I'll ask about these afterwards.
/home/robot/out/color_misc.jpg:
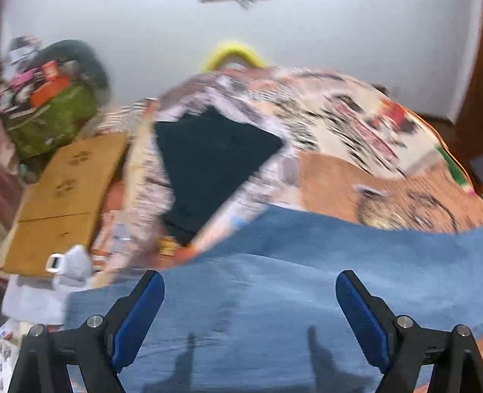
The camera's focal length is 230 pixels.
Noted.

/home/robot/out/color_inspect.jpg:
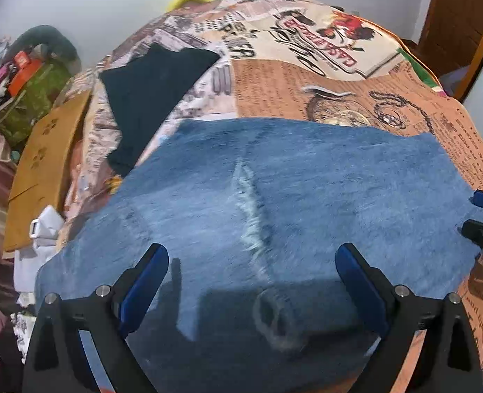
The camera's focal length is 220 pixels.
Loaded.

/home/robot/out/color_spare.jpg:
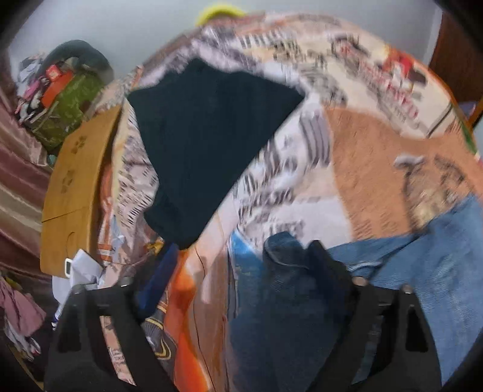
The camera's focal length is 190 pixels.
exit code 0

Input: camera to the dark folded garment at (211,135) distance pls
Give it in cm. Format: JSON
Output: {"estimate_cm": 23.5}
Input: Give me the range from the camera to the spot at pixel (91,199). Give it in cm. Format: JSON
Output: {"estimate_cm": 30.8}
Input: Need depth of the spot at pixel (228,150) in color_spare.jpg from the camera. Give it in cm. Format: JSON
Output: {"estimate_cm": 20.7}
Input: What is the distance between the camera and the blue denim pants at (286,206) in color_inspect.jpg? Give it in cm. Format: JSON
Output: {"estimate_cm": 15.3}
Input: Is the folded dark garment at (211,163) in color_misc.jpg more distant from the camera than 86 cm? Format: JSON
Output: {"estimate": false}
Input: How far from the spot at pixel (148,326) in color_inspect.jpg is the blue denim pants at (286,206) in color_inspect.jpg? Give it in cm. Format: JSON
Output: {"estimate_cm": 12.9}
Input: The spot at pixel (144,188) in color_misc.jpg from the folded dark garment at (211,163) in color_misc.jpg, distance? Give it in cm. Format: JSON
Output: {"estimate_cm": 14.7}
